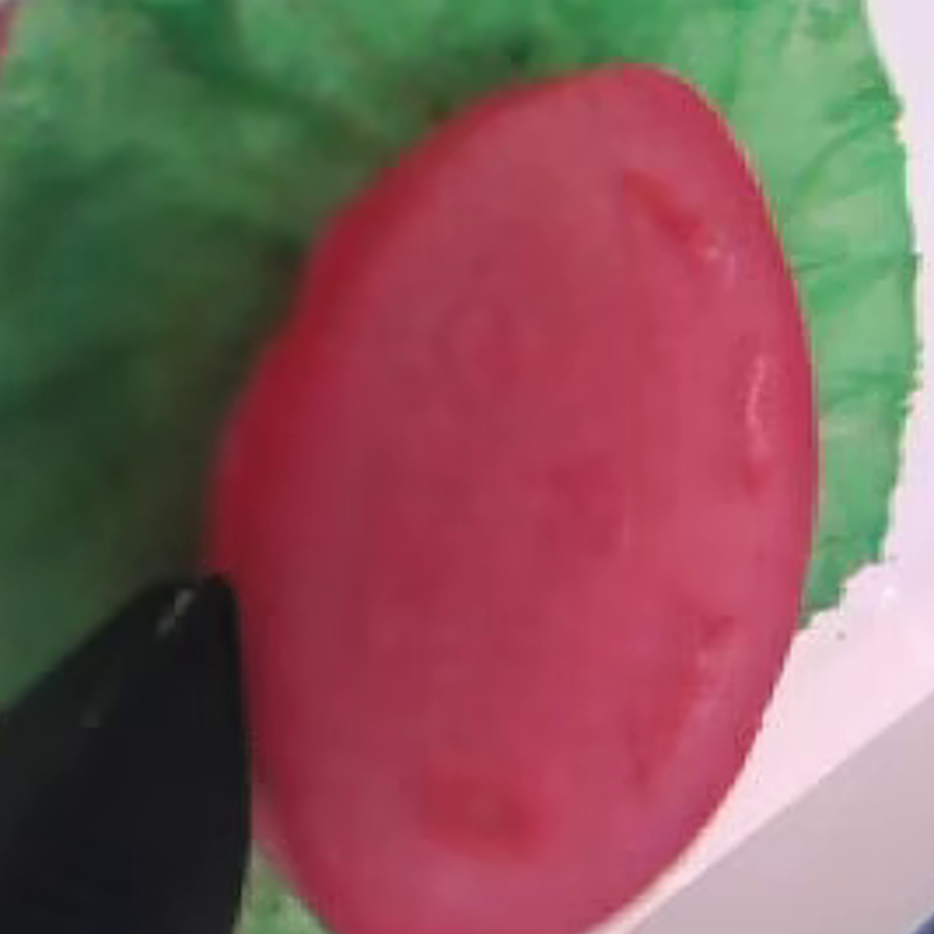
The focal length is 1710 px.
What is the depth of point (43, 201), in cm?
13.0
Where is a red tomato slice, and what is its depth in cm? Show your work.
Pixel: (519, 473)
Opposite edges: (449, 124), (593, 926)
Size in pixels = sqrt((593 - 449)**2 + (926 - 124)**2) = 815 px
Actual size ~ 6.4 cm
Distance = focal length * actual size / size in pixels = 1710 * 6.4 / 815 = 13.4 cm
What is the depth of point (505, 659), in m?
0.127
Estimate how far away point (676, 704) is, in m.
0.139
